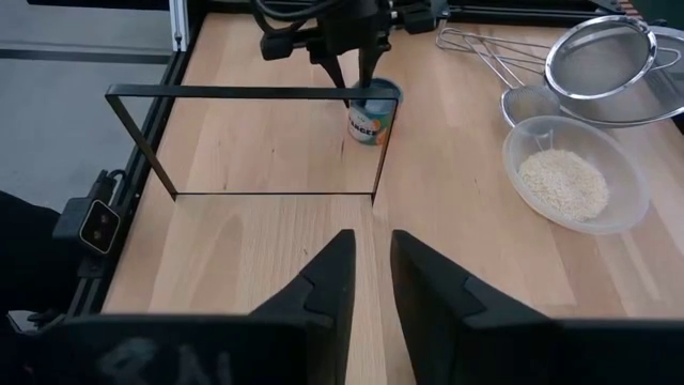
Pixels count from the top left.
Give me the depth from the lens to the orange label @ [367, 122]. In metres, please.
0.421 m.
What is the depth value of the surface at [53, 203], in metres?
I'd say 1.159 m.
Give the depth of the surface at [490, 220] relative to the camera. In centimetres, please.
Its depth is about 40.0 cm.
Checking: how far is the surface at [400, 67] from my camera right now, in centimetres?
Looks like 53.9 cm.
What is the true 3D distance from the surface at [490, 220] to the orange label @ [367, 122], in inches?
Just about 7.3 in.
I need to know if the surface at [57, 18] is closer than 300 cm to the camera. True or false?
true
